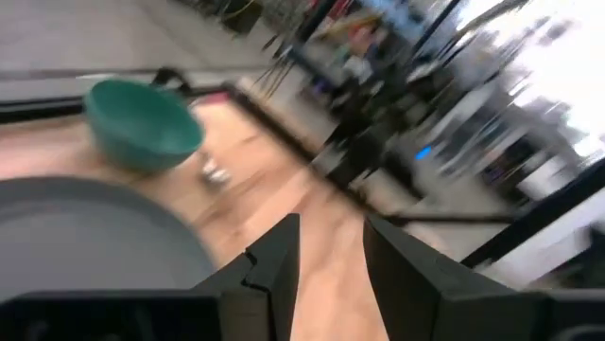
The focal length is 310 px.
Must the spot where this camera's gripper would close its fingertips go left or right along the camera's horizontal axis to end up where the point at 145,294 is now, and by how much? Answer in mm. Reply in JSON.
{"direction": "left", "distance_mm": 29}

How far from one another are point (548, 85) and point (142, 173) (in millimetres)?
3868

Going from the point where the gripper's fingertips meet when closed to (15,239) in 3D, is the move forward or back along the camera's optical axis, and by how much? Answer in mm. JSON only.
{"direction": "forward", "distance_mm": 143}

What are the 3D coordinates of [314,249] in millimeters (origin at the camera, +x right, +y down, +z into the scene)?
(13, 111, 447)

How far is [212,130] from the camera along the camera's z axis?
20.17 inches

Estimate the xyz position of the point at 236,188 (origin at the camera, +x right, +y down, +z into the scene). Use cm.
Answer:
(-9.9, 2.2, 44.5)

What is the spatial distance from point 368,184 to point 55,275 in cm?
57.7

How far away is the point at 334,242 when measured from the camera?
0.485 meters

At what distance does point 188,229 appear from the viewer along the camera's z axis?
0.352 meters

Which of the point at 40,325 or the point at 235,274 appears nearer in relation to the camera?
the point at 40,325

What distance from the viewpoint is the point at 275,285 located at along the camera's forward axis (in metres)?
0.062

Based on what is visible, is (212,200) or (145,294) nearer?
(145,294)

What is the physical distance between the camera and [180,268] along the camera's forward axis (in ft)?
1.033

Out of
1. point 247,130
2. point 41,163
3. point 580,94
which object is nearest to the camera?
point 41,163

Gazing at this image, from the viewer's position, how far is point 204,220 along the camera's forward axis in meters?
0.374

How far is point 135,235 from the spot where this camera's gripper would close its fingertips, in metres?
0.278

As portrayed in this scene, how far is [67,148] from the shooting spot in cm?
33.7

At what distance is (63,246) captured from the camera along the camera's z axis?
26.8 cm

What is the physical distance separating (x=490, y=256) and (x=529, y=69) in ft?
10.690

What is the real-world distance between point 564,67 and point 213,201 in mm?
3828

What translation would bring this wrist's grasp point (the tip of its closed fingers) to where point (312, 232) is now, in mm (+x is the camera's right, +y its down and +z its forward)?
(1, 72, 362)

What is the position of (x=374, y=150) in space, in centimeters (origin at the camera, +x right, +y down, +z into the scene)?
(15.5, -5.2, 68.3)

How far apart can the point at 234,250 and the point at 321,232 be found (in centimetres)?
16.2

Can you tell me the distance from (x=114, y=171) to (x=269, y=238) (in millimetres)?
339

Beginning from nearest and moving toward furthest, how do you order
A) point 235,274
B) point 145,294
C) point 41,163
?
point 145,294, point 235,274, point 41,163

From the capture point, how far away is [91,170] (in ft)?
1.097

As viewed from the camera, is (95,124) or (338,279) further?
(338,279)
